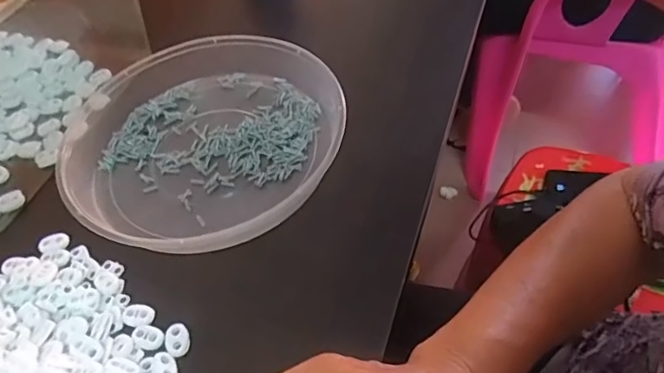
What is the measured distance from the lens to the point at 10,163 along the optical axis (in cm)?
47.5

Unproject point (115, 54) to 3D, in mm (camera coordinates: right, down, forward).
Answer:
(-243, -148, 585)

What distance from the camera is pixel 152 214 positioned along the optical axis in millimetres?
427

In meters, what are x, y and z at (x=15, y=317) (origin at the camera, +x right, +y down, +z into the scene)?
(-0.219, 0.091, 0.361)

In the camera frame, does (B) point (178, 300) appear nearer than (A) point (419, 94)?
Yes

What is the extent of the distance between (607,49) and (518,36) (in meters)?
0.169

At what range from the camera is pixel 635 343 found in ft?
1.239

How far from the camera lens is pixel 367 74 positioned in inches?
35.87

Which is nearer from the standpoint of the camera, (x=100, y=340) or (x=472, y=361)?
(x=472, y=361)

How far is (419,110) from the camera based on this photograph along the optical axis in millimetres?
960

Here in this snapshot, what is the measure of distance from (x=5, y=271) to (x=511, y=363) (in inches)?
14.40

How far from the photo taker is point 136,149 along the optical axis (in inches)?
18.60

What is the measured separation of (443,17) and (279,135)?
497 millimetres

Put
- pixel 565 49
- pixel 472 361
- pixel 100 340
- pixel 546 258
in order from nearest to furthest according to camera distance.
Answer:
1. pixel 472 361
2. pixel 546 258
3. pixel 100 340
4. pixel 565 49

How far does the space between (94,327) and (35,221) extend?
0.131 meters

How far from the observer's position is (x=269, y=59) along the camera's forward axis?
1.653ft

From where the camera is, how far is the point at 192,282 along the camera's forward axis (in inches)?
14.53

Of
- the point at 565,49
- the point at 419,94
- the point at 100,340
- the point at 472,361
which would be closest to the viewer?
the point at 472,361

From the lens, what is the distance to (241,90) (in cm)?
51.3

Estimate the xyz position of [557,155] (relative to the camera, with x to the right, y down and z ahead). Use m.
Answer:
(0.355, -0.048, 0.821)

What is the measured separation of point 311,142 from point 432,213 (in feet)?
2.963

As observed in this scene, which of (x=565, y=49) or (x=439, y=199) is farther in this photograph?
(x=439, y=199)

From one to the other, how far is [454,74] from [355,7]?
21.2 centimetres
